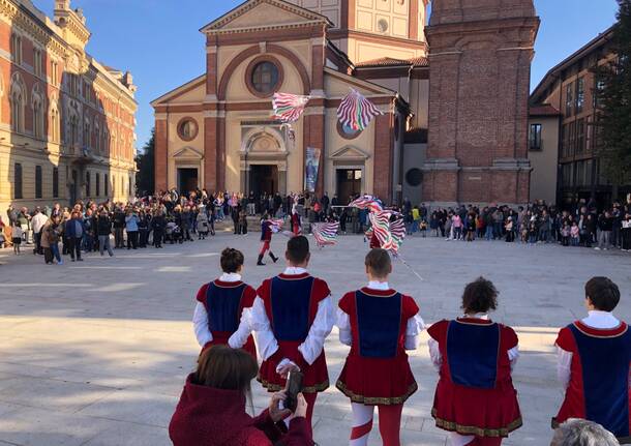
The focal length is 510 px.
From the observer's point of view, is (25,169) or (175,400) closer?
(175,400)

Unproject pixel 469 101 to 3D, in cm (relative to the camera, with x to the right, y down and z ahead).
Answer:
(971, -765, 3216)

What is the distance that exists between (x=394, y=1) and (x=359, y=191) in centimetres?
1908

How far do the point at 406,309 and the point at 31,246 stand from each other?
2231 cm

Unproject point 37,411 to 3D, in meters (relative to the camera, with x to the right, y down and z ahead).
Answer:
(-2.86, 1.94, 5.24)

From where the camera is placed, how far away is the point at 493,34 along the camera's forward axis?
102ft

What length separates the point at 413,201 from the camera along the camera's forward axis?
39062 millimetres

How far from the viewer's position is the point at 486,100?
31750 millimetres

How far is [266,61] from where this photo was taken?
36.2m

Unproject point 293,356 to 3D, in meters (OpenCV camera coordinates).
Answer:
(-0.18, 1.08, 4.11)

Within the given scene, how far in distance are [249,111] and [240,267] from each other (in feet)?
109

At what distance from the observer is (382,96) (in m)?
34.1

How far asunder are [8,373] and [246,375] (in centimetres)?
554

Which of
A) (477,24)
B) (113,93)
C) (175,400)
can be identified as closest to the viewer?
(175,400)

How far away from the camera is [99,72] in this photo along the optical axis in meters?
49.8

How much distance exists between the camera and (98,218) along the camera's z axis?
18297mm

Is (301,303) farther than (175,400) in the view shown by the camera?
No

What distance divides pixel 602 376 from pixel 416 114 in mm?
40951

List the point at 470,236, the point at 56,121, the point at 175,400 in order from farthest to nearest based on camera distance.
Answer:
the point at 56,121 → the point at 470,236 → the point at 175,400

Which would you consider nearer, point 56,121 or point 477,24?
point 477,24

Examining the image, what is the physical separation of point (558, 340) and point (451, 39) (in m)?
31.7

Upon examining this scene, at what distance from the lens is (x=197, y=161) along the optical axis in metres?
37.9

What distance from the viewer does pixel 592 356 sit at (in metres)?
3.51
